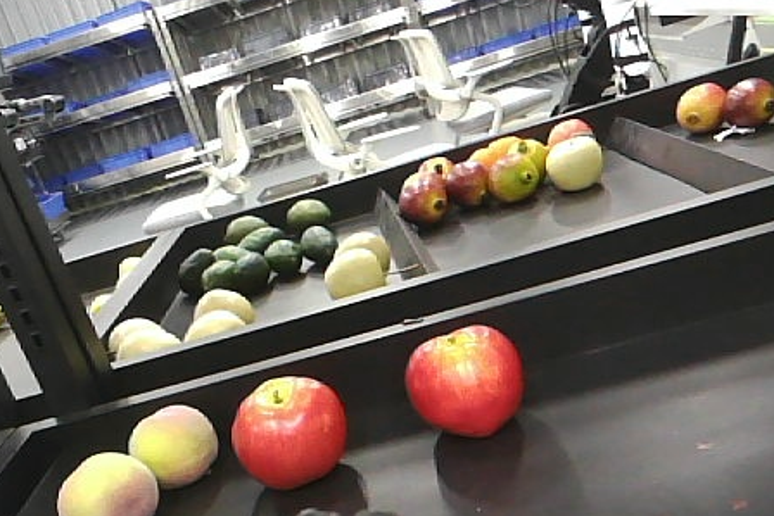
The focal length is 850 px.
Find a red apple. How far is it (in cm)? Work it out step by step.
Position in the image: (465, 380)
Opposite edges: (413, 403), (521, 366)
Apparent span = √((521 − 413)² + (403 − 366)²) = 114 px
Physical span ≈ 9.4 cm
Distance from the camera = focal length × physical span / apparent span = 850 × 9.4 / 114 = 70.1 cm
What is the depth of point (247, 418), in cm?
71.4
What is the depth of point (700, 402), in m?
0.67
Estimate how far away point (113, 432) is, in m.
0.86
